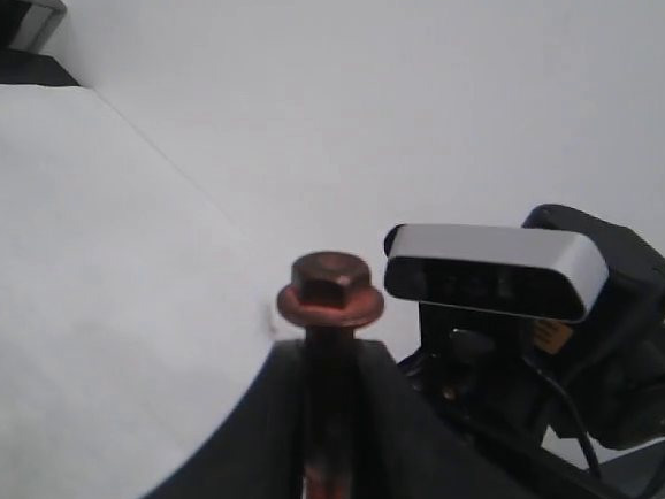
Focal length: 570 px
Input: Between point x=226, y=21 and point x=469, y=370, which is nearer the lens?
Output: point x=469, y=370
Input: What's the camera's distance to point x=533, y=59?
Output: about 644 millimetres
Input: depth of point x=596, y=41
Output: about 628 millimetres
